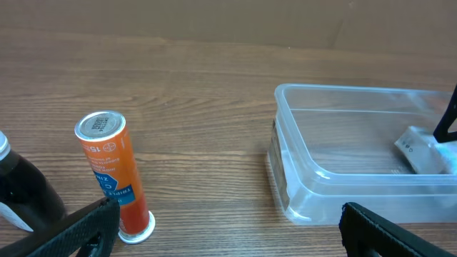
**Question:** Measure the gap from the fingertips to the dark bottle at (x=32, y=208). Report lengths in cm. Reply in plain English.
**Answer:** 17.4 cm from the fingertips.

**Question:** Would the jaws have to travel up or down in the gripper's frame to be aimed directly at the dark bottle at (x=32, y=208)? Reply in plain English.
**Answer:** The gripper should go down.

